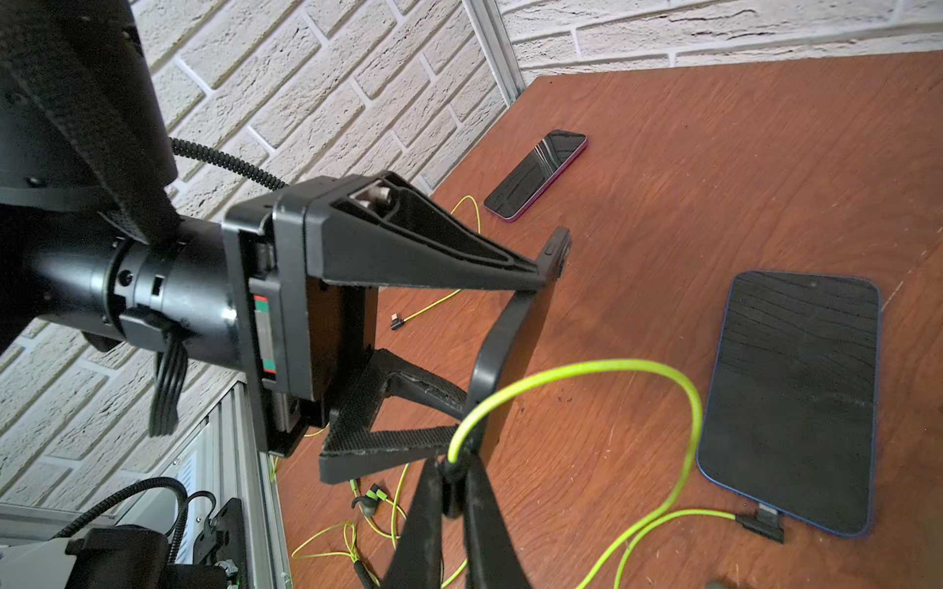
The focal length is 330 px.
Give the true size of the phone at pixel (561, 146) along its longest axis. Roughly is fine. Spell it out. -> one hundred forty-five millimetres
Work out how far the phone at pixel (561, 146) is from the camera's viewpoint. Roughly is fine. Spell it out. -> four hundred thirty-five millimetres
